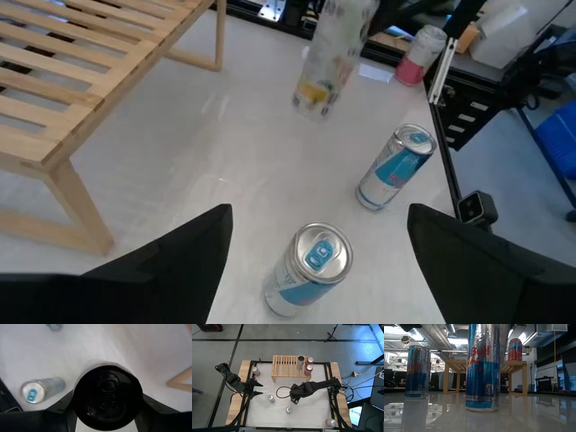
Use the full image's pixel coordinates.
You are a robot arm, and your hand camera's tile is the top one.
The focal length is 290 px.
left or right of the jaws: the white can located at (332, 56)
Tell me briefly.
With the gripper as reference, the white can located at (332, 56) sits to the right.
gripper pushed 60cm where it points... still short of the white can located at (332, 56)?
Nope.
